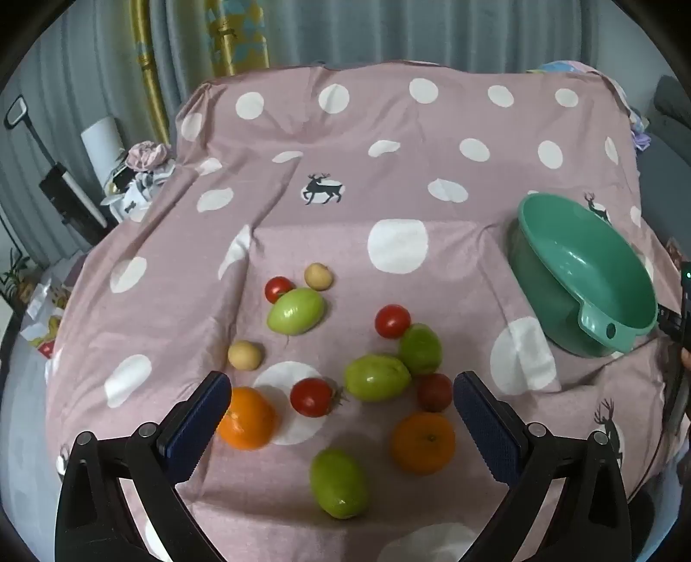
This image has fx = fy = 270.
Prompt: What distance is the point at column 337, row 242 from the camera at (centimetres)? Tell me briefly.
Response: The camera is separated from the point at column 337, row 242 by 28.2 centimetres.

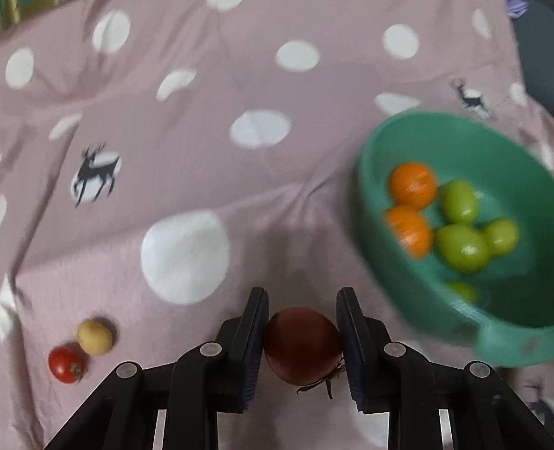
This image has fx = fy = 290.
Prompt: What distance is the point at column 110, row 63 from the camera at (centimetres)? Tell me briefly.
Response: The camera is separated from the point at column 110, row 63 by 35.6 centimetres.

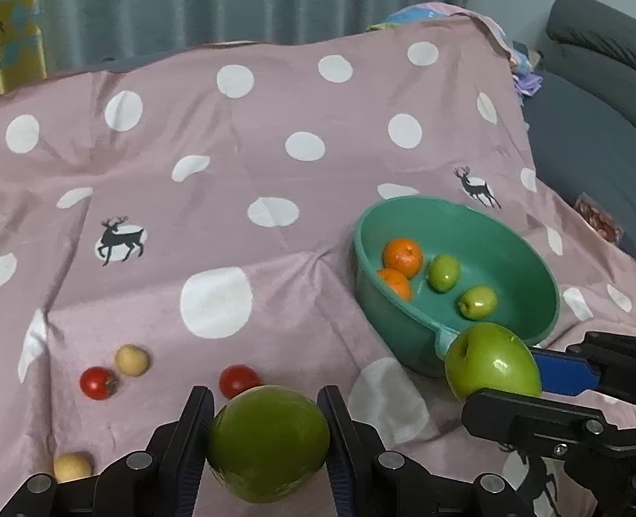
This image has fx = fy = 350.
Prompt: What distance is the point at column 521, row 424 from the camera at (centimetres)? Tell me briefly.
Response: The camera is separated from the point at column 521, row 424 by 9.0 centimetres.

